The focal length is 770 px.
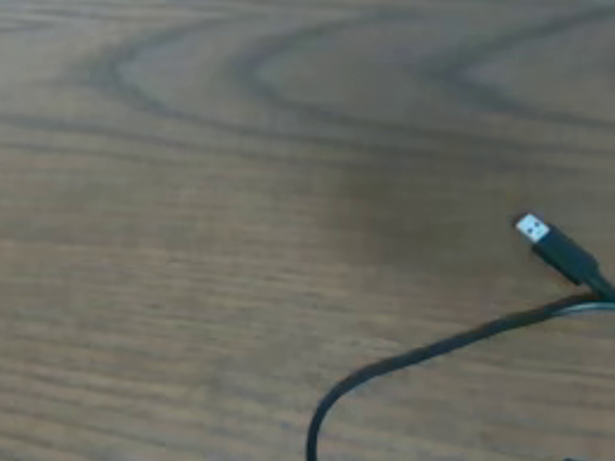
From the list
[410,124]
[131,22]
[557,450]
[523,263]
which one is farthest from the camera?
[131,22]

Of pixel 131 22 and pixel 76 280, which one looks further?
pixel 131 22

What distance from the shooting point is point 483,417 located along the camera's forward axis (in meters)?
0.369

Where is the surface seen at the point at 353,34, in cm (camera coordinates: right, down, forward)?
(2.4, -11.1, 44.5)

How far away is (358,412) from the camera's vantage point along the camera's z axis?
372 millimetres

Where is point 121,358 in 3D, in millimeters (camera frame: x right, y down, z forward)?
(-96, 66, 389)

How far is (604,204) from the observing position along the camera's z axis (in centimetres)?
40.0

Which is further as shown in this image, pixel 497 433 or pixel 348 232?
pixel 348 232

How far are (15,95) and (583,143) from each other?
31.8 centimetres

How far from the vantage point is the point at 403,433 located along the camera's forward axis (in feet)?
1.208

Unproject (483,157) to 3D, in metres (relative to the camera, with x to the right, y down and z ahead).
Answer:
(0.087, -0.037, 0.413)

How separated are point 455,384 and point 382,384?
33 mm

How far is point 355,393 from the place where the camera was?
37.6 centimetres

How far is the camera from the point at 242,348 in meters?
0.387

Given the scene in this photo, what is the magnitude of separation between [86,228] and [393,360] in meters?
0.179

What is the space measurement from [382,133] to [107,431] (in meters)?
0.211

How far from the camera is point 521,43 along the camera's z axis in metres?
0.434

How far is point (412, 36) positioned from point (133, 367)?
23.6cm

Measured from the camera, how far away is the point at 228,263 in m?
0.403

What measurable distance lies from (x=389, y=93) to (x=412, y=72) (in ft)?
0.058

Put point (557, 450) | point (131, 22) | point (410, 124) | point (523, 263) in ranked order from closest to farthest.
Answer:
point (557, 450) < point (523, 263) < point (410, 124) < point (131, 22)

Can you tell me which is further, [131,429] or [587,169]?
[587,169]

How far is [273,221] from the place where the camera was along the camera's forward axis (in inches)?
16.12
